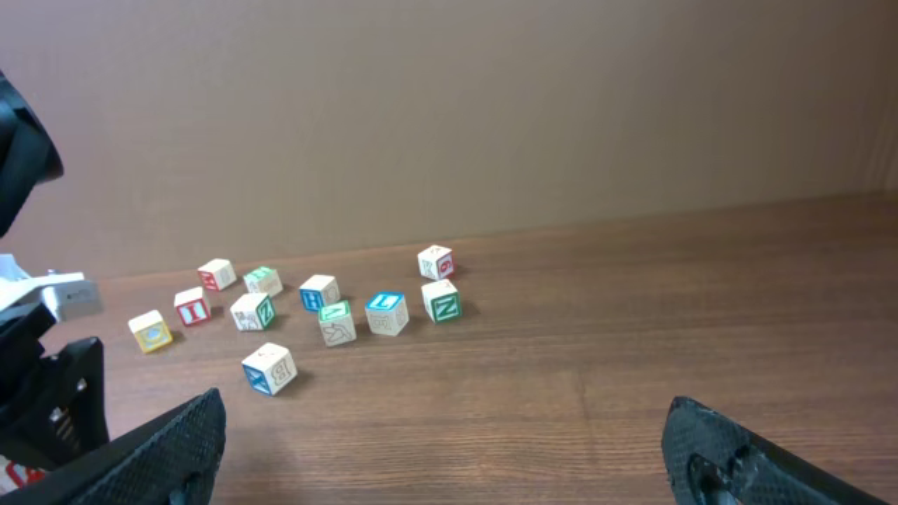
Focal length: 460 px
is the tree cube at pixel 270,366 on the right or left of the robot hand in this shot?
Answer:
left
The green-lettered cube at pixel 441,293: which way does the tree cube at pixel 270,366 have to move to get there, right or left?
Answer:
right
